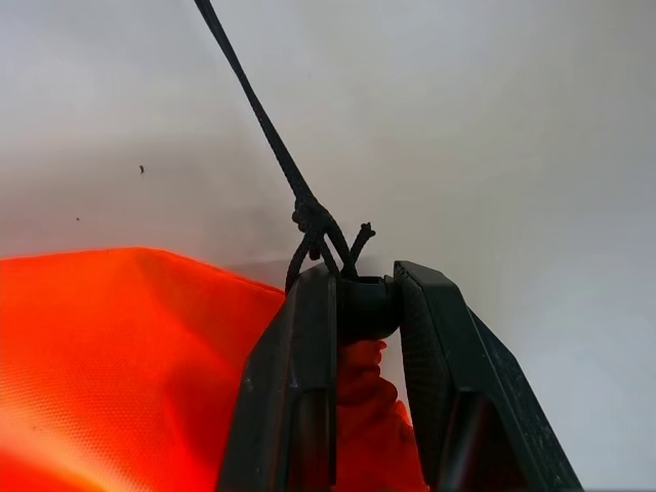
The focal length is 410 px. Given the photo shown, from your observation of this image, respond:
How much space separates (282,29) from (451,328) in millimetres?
114

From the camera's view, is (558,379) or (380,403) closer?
(380,403)

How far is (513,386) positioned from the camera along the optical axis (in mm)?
62

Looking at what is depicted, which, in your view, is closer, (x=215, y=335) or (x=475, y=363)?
(x=475, y=363)

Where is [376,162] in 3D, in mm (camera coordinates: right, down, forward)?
(15, -26, 124)

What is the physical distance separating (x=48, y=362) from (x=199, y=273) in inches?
1.41

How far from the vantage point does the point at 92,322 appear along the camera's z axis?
0.288 ft

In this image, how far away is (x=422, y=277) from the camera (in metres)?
0.083

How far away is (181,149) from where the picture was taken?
119 mm

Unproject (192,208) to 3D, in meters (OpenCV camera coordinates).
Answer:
(-0.037, -0.010, 0.111)

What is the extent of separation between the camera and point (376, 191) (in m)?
0.121

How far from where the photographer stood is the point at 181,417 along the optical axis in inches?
3.18

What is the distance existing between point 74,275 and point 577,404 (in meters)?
0.135

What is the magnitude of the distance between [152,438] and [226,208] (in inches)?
2.32

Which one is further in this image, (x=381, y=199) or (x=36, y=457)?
(x=381, y=199)

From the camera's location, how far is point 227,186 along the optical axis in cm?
11.5

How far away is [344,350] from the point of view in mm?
93

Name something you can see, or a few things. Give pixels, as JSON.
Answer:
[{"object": "black cord stopper", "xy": [363, 309]}]
